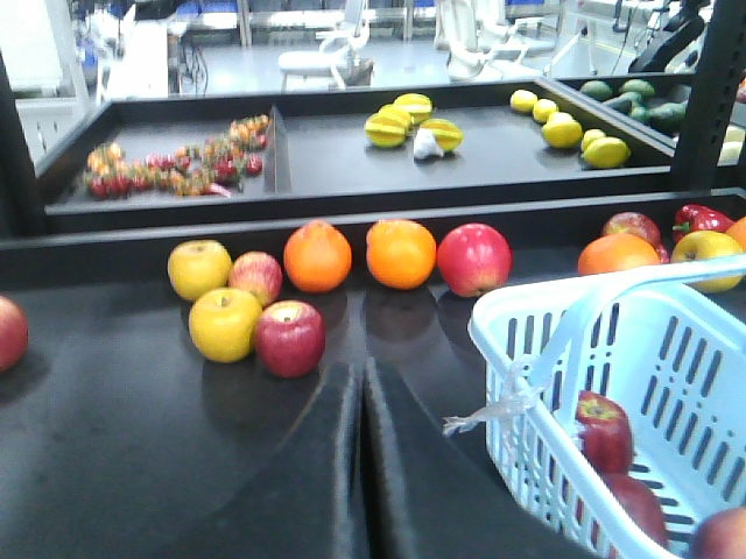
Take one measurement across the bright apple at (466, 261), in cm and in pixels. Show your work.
Actual size ≈ 9.0 cm
Endpoints: (442, 274), (506, 242)
Apparent size = √((506 - 442)² + (274 - 242)²) = 72 px
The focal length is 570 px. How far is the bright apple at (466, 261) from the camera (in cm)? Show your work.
Distance = focal length · actual size / apparent size = 570 · 9.0 / 72 = 71.2 cm
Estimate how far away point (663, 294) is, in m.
0.487
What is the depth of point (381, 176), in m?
1.140
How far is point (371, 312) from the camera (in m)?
0.727
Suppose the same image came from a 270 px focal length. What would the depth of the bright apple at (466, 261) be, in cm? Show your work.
Distance = focal length · actual size / apparent size = 270 · 9.0 / 72 = 33.8 cm
